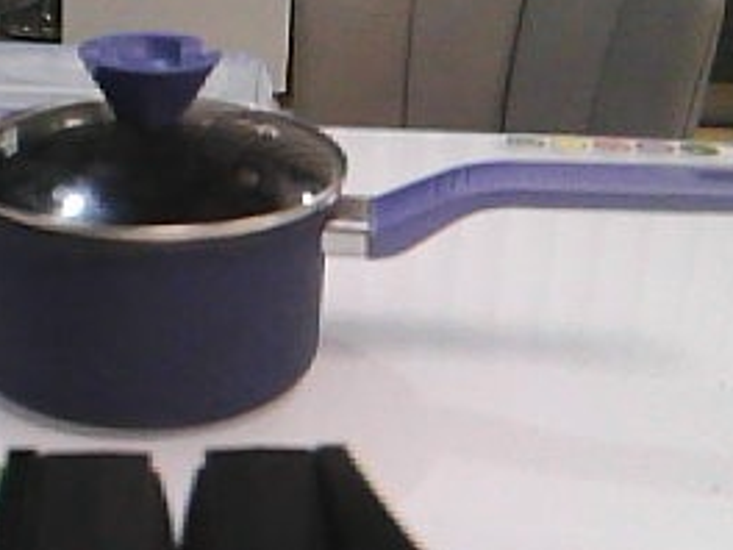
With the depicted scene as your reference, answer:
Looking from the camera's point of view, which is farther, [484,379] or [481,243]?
[481,243]

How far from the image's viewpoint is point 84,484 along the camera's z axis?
10.6cm

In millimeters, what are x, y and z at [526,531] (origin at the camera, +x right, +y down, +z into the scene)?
(57, 93, 524)

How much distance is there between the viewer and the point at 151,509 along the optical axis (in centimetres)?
10.4

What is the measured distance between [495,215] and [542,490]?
0.288m

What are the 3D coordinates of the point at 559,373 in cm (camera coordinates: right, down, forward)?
(8.5, 4.3, 64.1)

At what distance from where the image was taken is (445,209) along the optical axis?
0.582m

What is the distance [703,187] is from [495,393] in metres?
0.124

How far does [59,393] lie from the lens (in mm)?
547

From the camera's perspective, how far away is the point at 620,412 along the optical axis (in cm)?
61.4

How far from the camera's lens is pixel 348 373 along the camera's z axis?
62.1 centimetres

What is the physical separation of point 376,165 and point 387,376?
0.923 feet

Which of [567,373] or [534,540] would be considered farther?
[567,373]

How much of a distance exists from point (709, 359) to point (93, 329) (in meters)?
0.298

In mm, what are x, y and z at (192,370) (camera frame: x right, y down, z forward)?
(-69, 38, 544)

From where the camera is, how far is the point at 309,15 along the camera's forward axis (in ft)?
5.214

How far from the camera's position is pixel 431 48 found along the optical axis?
1666 mm

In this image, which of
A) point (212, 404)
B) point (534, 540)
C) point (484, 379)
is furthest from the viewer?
point (484, 379)

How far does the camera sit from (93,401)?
0.545 m

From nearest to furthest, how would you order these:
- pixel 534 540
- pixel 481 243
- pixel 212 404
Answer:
pixel 534 540 → pixel 212 404 → pixel 481 243

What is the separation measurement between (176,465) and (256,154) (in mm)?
142

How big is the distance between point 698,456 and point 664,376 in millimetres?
68
